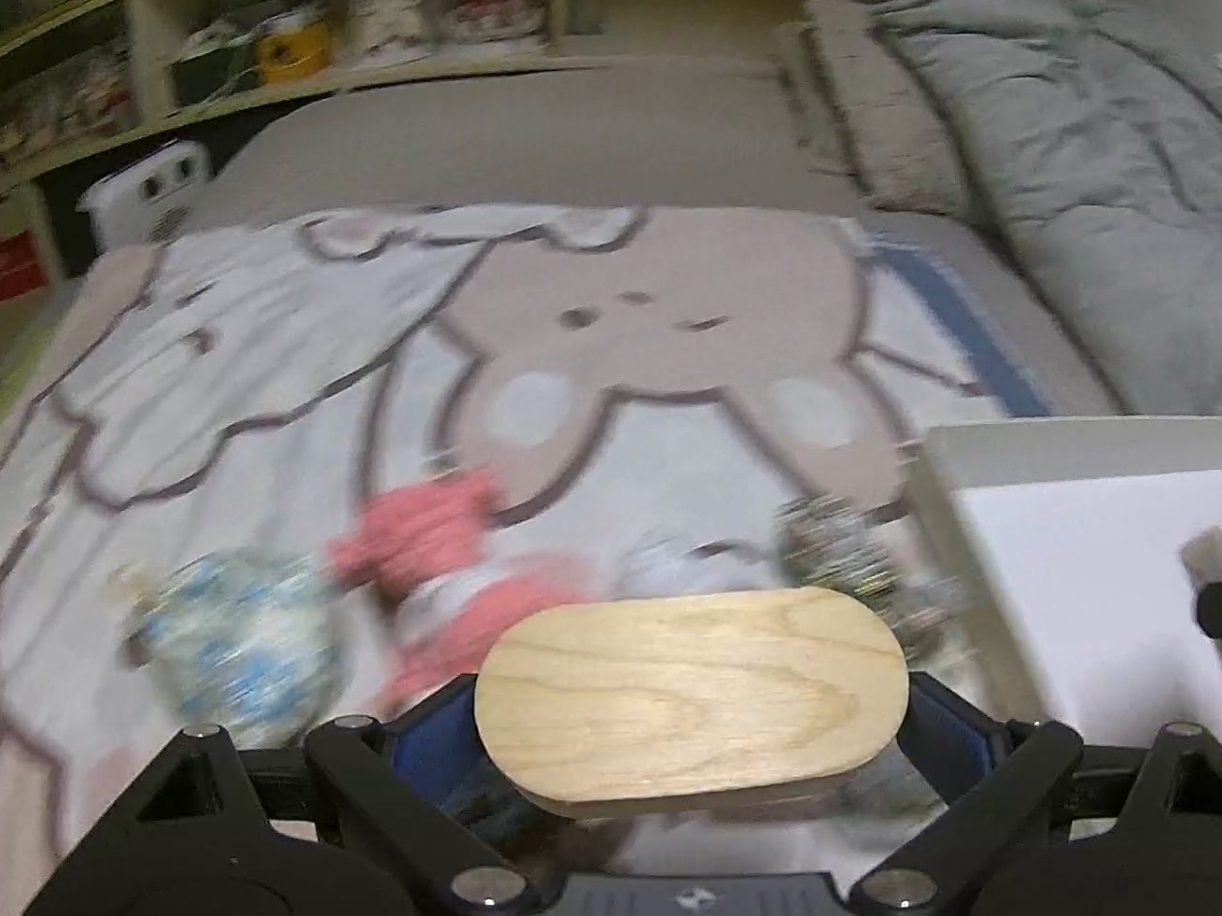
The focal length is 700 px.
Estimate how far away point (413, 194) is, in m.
0.58
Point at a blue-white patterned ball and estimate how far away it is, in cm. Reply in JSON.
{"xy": [238, 632], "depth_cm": 23.7}
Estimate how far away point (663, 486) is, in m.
0.36
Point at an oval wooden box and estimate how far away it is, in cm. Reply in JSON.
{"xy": [692, 705], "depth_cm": 12.3}
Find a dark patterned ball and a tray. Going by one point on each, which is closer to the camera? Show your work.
Dark patterned ball: pixel (835, 540), depth ≈ 32.1 cm
Tray: pixel (1097, 437), depth ≈ 37.3 cm
Depths: 32.1 < 37.3
Answer: dark patterned ball
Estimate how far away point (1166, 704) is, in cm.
29.5
